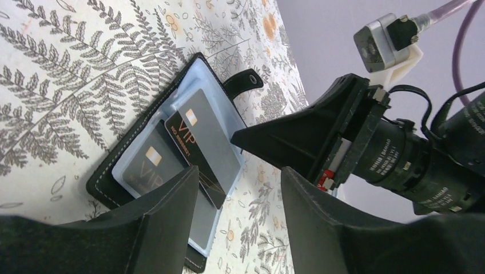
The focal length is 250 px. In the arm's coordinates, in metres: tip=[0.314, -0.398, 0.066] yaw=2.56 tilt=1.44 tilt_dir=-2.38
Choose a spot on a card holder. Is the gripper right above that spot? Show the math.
Card holder: pixel (103, 188)
Going straight down, the gripper lands at: (173, 183)
Error right in the image ~ -0.052 m
Error up in the image ~ -0.015 m
Image right, in the arm's axes = (cos(yaw), sin(yaw)) = (cos(2.56), sin(2.56)) = (-0.836, 0.549)
Image up, in the arm's axes = (-sin(yaw), cos(yaw)) = (-0.549, -0.836)
Move = error right * image right + error up * image up = -0.052 * (-0.836, 0.549) + (-0.015) * (-0.549, -0.836) = (0.052, -0.016) m
New position = tip + move = (0.314, -0.398) + (0.052, -0.016) = (0.366, -0.414) m
Length of the move = sqrt(0.052**2 + (-0.016)**2) = 0.054 m
Lined up (within 0.02 m)? 0.054 >= 0.02, so no
